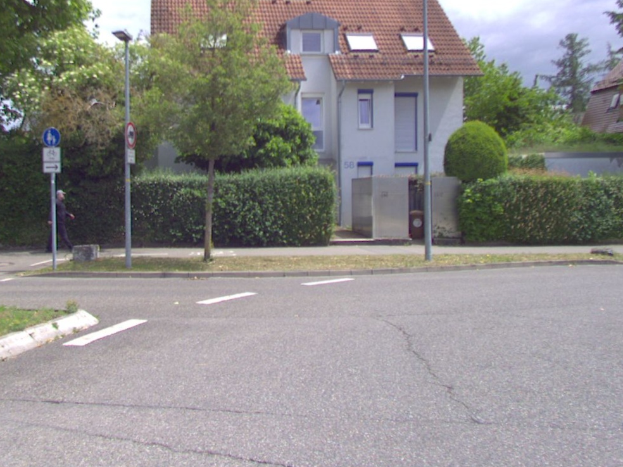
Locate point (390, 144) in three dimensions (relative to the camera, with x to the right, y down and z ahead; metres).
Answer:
(2.96, -3.32, 24.73)

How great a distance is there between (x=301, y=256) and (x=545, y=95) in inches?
1214

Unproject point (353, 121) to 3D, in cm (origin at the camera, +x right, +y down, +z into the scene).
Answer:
(155, -415, 2440)

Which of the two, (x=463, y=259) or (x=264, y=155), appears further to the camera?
(x=264, y=155)

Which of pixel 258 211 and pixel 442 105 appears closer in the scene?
pixel 258 211

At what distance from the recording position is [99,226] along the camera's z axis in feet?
59.3

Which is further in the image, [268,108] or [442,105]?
[442,105]

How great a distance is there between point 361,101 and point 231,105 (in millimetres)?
11646

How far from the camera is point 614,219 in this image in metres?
21.8

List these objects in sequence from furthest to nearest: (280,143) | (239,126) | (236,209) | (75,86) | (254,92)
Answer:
(280,143), (236,209), (75,86), (239,126), (254,92)

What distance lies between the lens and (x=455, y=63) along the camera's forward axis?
25416 millimetres

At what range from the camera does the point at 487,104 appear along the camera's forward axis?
41.5m

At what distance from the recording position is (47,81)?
16995mm

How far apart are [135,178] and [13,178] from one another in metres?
3.55

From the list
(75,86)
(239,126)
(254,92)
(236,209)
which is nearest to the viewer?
(254,92)

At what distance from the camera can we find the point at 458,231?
21.1 m

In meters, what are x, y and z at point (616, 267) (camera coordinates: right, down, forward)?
(7.40, 0.79, 16.88)

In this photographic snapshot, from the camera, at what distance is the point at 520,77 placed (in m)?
41.7

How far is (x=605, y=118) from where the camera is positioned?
38.2 metres

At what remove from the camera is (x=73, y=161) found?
17907 millimetres

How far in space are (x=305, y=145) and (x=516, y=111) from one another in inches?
942

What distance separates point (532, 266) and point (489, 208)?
165 inches

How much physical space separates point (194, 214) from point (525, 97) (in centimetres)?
2838
